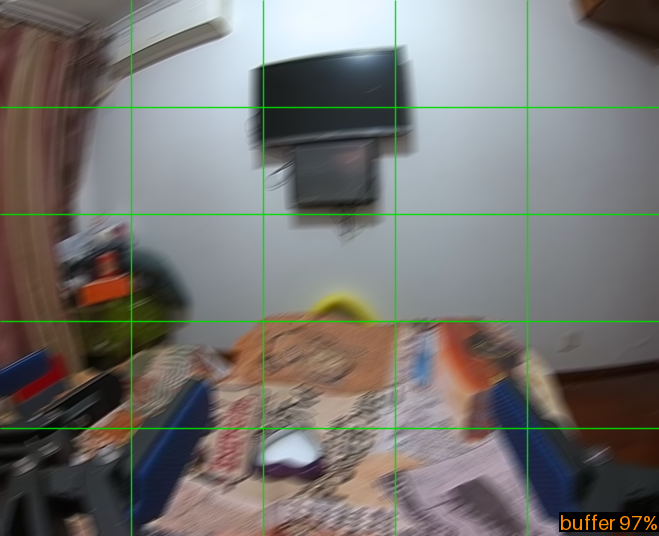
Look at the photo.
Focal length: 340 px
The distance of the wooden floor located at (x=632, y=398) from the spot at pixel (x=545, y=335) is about 0.68 m.
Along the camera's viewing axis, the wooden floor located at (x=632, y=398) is 1.20 m out.
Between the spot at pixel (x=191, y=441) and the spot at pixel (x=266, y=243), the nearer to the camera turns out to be the spot at pixel (x=191, y=441).
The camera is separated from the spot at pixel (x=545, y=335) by 1.49 m.
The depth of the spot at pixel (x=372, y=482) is 0.36 m.
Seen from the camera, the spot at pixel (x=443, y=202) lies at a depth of 1.50 m.
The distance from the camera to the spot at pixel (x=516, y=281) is 1.48 m.
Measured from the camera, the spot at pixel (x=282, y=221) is 1.68 m away.
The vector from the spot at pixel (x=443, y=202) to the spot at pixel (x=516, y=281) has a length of 0.52 m.
